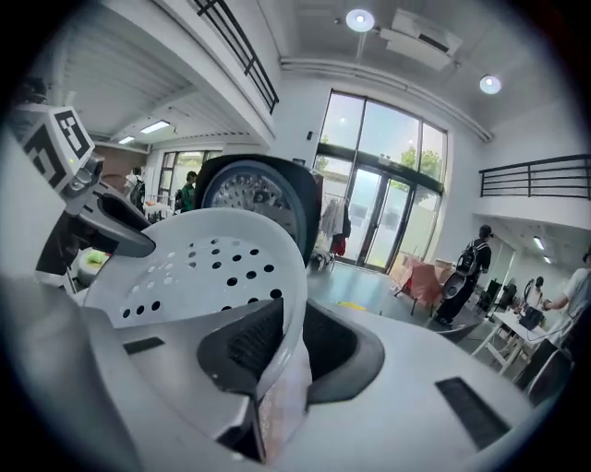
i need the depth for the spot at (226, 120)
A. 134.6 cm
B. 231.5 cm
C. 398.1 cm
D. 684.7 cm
B
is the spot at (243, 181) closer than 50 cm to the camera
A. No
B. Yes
B
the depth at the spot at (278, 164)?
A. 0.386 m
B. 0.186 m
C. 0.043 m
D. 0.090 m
B
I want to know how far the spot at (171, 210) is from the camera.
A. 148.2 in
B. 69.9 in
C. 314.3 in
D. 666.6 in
A
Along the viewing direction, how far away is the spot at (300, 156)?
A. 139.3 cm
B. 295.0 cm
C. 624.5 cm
B
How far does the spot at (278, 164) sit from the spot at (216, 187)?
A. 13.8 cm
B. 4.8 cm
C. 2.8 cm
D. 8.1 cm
A
